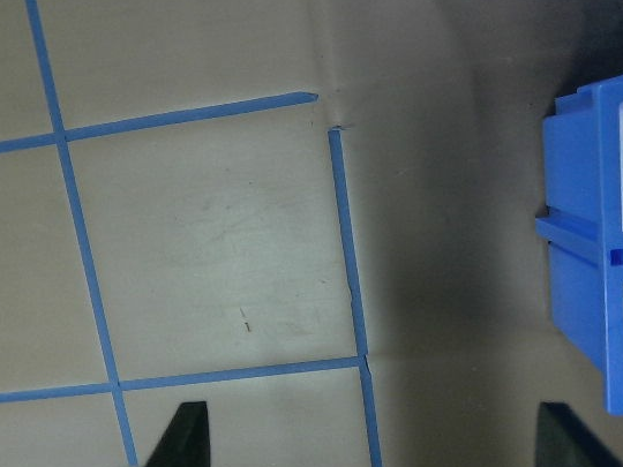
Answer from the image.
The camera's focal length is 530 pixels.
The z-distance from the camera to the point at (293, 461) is 50.5 cm.
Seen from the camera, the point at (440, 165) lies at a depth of 44.5 cm.
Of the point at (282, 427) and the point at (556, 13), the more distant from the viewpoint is the point at (282, 427).
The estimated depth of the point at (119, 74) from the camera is 45.9 cm.
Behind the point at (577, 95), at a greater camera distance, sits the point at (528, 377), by 8.2 cm.
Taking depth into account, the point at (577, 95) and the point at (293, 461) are 40.0 cm apart.
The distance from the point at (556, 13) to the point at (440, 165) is 14.5 cm.
